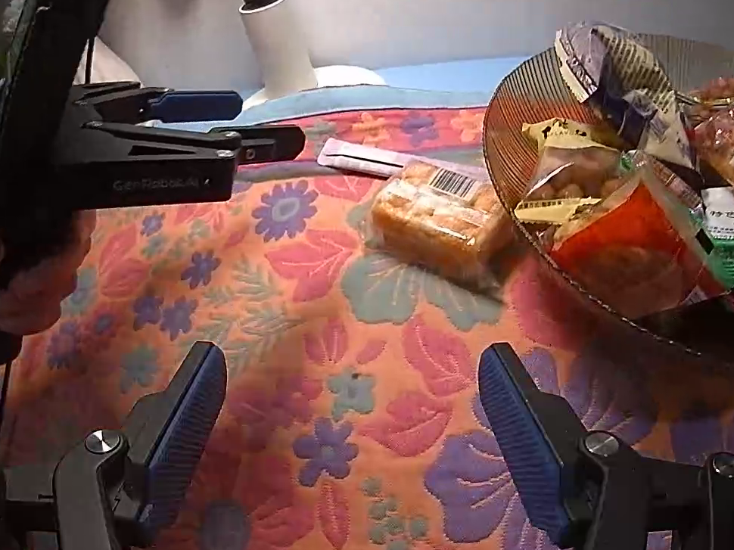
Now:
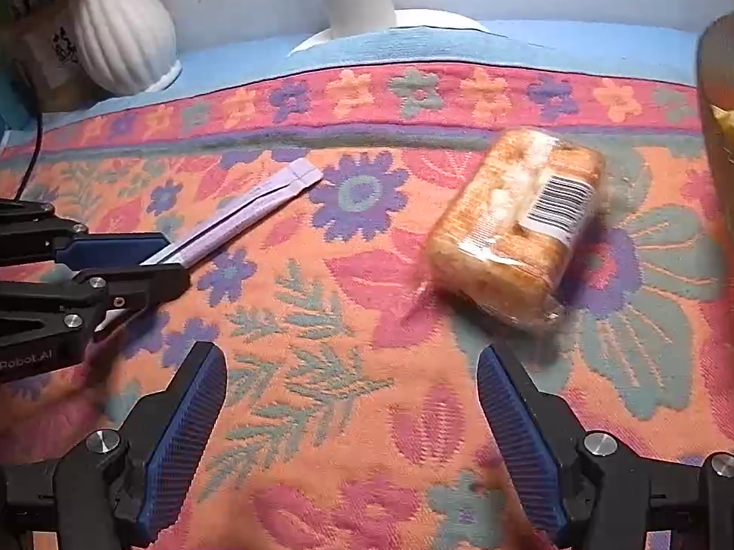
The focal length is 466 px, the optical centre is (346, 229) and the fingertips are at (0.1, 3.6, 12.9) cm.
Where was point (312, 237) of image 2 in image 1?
[256, 240]
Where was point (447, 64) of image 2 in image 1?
[342, 113]
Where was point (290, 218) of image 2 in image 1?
[240, 229]
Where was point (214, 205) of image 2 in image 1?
[189, 226]
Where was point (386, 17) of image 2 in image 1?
[306, 75]
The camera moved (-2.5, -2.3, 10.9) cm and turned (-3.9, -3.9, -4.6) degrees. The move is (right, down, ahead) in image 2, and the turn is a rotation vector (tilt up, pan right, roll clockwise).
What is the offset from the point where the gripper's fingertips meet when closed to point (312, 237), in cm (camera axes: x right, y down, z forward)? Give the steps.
Match in image 1: (256, 240)
Lens distortion: small
Without the rotation = (256, 240) rotated by (3.9, 3.9, 4.6) degrees = (289, 202)
Disparity in y = 202 − 237 = -35 px
Pixels from centre = 202 − 229 = -27 px
Depth = (focal length × move down − pixels from centre × move ahead) ÷ disparity = (466 × (-2.3) − (-27) × 10.9) ÷ (-35) = (-1071.8 − (-294.3)) ÷ (-35) = -777.5 ÷ (-35) = 22.2 cm
Right of the camera = (x − centre x) × depth ÷ focal length = (312 − 346) × 22.2 ÷ 466 = -1.6 cm
Down from the camera = (y − centre y) × depth ÷ focal length = (237 − 229) × 22.2 ÷ 466 = 0.4 cm
From the fingertips = (right, down, depth) − fingertips = (-1.6, 0.4, 22.2) − (0.1, 3.6, 12.9) = (-1.7, -3.2, 9.3) cm
Between the fingers? no
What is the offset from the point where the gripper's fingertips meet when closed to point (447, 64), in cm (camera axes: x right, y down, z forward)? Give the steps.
Match in image 1: (342, 113)
Lens distortion: too large to triangulate
Depth ≈ 24.1 cm
Right of the camera ≈ 5.6 cm
Down from the camera ≈ -9.1 cm
From the fingertips = (right, down, depth) − fingertips = (5.6, -9.1, 24.1) − (0.1, 3.6, 12.9) = (5.5, -12.7, 11.2) cm
Between the fingers? no
